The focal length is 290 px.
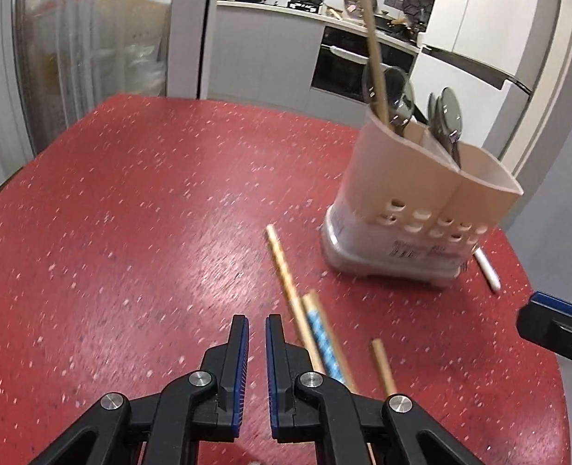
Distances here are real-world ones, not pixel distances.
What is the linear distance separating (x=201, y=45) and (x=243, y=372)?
1.815ft

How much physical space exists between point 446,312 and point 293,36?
6.140 ft

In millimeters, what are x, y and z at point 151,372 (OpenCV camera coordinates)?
(-87, 92, 156)

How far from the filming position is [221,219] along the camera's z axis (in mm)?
271

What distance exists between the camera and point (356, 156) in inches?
8.33

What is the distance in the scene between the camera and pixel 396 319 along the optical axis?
0.231m

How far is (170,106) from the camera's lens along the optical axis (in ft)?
1.492

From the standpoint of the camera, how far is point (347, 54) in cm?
154.1

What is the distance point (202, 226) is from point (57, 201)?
176mm

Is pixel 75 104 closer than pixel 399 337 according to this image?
No

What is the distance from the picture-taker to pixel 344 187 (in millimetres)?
241

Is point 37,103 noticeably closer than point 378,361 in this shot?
No

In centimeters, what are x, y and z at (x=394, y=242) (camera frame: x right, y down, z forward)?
(9.2, 0.8, 22.9)

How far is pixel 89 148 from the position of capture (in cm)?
32.1

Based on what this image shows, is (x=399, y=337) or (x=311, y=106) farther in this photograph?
(x=311, y=106)

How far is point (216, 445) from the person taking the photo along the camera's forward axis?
13.4cm

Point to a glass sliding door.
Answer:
(88, 35)

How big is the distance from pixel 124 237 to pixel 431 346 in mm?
295
